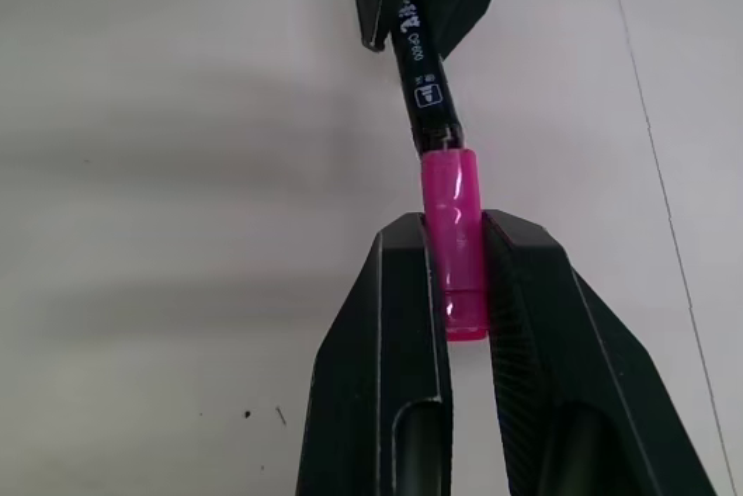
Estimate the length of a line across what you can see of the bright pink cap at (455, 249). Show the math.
Physical size ≈ 3.3 cm
Endpoints: (447, 151), (464, 339)
Apparent size = √((464 - 447)² + (339 - 151)²) = 189 px
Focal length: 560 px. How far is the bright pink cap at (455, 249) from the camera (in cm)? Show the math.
Depth = focal length · physical size / apparent size = 560 · 3.3 / 189 = 9.8 cm
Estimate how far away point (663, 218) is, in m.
0.255
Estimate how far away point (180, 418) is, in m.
0.137
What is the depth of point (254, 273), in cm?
15.6
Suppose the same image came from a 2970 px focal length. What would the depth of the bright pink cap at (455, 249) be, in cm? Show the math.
Depth = focal length · physical size / apparent size = 2970 · 3.3 / 189 = 51.9 cm
